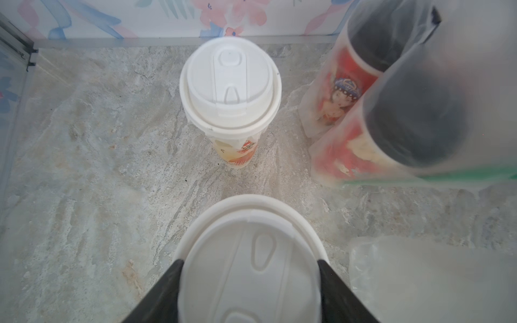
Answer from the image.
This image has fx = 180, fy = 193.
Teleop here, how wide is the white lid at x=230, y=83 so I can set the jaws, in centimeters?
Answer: The real width of the white lid at x=230, y=83 is roughly 8.5cm.
